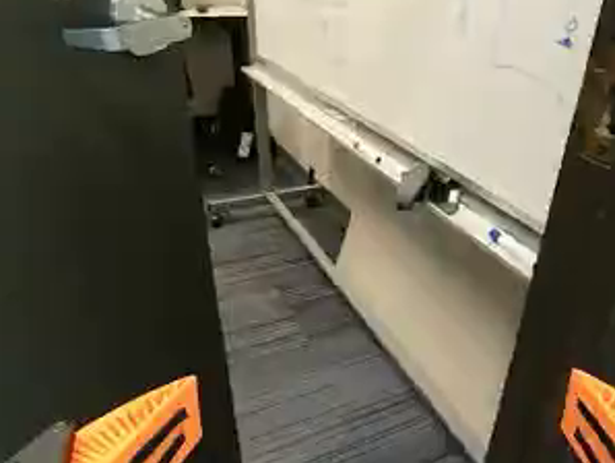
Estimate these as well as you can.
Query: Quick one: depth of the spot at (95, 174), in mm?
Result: 617 mm
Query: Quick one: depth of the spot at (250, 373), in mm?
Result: 1499 mm
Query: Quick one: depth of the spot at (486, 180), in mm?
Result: 851 mm
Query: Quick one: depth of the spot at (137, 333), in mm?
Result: 737 mm
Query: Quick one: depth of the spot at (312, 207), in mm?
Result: 2504 mm
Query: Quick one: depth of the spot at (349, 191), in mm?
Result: 2185 mm
